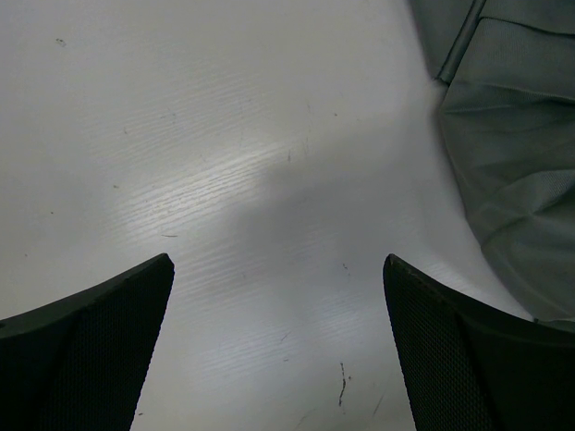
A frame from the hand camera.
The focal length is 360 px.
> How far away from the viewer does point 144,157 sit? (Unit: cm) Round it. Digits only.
29
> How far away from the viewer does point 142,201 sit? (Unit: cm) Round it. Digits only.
29
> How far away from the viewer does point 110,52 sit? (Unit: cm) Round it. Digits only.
28
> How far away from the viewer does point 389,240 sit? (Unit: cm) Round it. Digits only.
30
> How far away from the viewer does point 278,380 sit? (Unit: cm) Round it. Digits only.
31
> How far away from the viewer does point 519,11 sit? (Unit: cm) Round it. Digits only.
24
